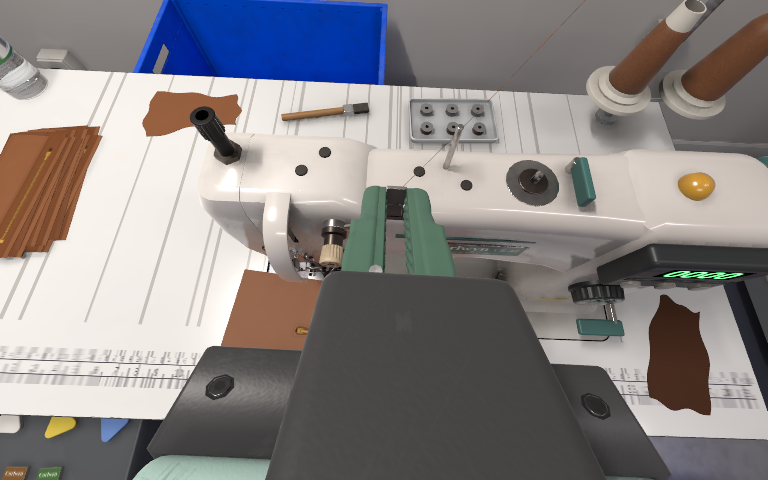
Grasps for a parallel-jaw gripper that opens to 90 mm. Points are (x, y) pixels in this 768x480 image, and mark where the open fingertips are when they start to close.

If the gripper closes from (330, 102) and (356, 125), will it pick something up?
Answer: Yes

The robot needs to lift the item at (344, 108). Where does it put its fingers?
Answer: [[337, 99], [337, 126]]

